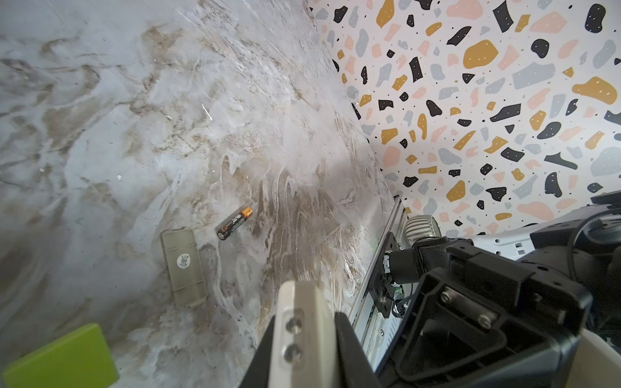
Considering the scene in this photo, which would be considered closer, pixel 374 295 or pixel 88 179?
pixel 88 179

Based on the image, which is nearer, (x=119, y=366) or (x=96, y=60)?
(x=119, y=366)

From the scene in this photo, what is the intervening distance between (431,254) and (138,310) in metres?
0.41

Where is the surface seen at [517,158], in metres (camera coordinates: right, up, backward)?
(0.544, 0.111, -0.561)

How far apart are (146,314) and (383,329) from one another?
0.36 meters

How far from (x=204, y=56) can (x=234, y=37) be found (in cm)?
8.2

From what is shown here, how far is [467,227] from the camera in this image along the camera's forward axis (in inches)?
26.19

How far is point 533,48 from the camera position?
48.7 centimetres

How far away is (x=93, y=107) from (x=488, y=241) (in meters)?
0.50

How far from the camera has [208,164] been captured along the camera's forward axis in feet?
0.72

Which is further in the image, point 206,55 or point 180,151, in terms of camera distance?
point 206,55

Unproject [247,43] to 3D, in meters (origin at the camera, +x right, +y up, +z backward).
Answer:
(-0.088, 0.228, -0.330)

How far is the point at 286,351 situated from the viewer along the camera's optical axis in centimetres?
6.3

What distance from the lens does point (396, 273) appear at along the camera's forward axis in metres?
0.43

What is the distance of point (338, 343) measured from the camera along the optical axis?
0.07 metres

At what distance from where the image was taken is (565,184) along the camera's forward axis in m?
0.54

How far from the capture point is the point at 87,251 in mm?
137

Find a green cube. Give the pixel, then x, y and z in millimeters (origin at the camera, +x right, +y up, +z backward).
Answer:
(60, 359), at (-113, -66, -100)
